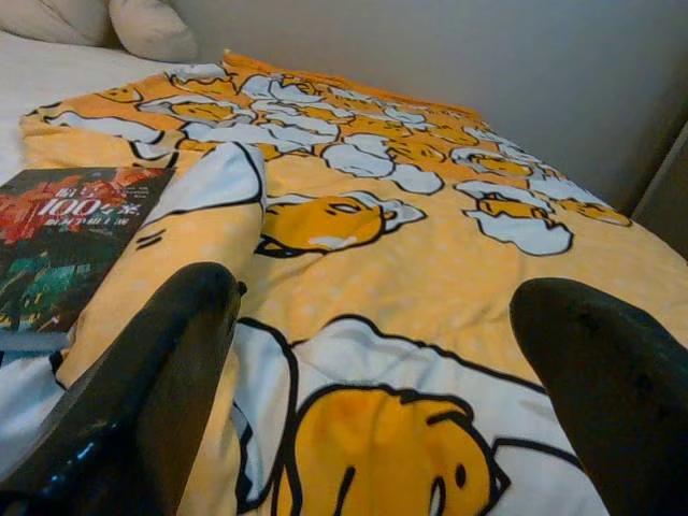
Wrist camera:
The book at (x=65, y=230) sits 31 centimeters from the camera.
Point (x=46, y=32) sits 108 centimeters from the camera.
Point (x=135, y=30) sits 110 centimeters from the camera.
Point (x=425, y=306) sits 33 centimeters from the camera.
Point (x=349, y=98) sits 111 centimeters from the camera.
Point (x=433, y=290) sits 36 centimeters from the camera.
